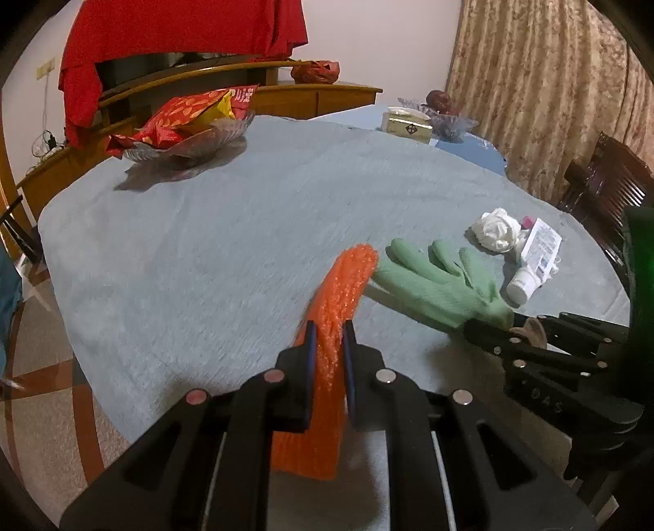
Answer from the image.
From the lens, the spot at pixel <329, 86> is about 1.05 m away.
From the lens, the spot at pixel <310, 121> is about 0.59 m away.
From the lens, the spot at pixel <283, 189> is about 0.31 m away.
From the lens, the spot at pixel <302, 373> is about 0.08 m away.
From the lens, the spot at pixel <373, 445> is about 0.12 m away.
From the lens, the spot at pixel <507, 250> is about 0.24 m away.
